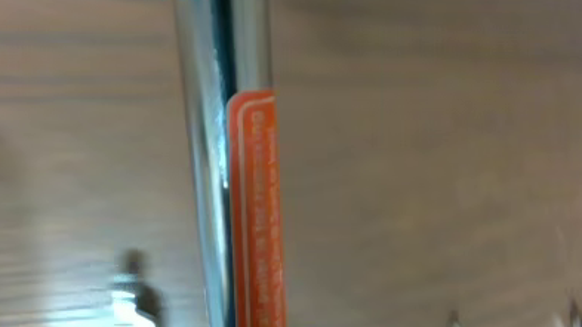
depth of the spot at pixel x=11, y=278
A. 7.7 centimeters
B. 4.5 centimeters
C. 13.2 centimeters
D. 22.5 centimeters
D
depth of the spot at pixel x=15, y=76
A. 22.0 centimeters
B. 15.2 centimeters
A
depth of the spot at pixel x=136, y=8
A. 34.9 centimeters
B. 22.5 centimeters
B
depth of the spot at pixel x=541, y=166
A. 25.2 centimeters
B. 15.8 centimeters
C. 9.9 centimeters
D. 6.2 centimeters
A
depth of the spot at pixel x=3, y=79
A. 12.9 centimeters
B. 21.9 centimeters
B
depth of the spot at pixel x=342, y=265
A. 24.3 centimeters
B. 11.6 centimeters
A
